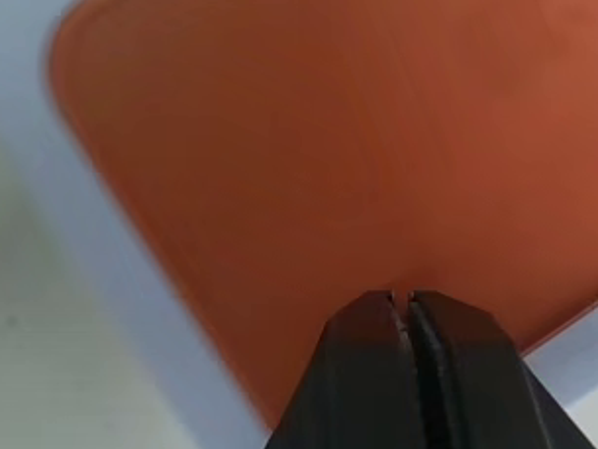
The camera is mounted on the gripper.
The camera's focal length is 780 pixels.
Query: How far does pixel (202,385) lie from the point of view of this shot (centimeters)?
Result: 10.0 cm.
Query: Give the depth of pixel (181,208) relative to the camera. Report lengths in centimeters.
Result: 10.1 cm.
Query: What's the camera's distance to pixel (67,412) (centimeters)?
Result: 11.4 cm.
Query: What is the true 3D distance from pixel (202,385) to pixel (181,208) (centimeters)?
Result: 2.3 cm.
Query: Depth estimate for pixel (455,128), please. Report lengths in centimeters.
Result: 10.2 cm.
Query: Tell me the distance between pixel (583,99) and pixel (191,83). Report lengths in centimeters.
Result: 5.2 cm.
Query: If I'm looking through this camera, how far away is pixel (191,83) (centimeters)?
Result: 10.3 cm.
